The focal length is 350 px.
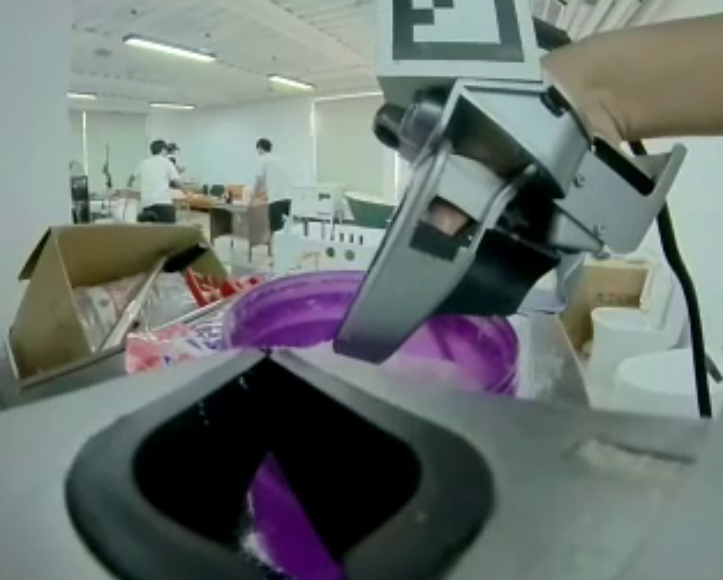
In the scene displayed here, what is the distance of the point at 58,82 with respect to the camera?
75.9 centimetres

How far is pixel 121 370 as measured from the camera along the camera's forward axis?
366 mm

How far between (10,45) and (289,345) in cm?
128.9

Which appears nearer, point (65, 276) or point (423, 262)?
point (423, 262)

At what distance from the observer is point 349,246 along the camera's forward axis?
3.181 m

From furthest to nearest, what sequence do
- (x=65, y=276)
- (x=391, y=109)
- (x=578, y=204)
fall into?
(x=65, y=276), (x=391, y=109), (x=578, y=204)

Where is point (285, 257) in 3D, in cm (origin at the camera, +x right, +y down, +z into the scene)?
(-70.7, -28.9, 327.5)

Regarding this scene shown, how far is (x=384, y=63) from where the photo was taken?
117 mm

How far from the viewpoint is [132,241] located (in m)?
0.827

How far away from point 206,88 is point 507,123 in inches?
194.63

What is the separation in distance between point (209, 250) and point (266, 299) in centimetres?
90.7

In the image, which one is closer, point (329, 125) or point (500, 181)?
point (500, 181)

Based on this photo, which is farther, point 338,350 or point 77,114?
point 77,114

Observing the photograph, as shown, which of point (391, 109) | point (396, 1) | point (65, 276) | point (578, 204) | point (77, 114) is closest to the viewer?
point (396, 1)

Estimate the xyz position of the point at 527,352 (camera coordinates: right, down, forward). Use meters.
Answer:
(0.227, 0.091, 0.503)

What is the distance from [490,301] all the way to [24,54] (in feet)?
4.560

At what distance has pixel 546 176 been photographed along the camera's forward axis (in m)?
0.130

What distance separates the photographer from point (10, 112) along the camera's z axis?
2.070 feet

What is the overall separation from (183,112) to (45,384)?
16.190 ft

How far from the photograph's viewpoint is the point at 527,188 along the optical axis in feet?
0.484

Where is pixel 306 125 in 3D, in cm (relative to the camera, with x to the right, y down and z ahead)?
(-66.6, -214.6, 424.2)

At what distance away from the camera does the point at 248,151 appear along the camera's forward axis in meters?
4.230

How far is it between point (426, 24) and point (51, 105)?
4.422 feet
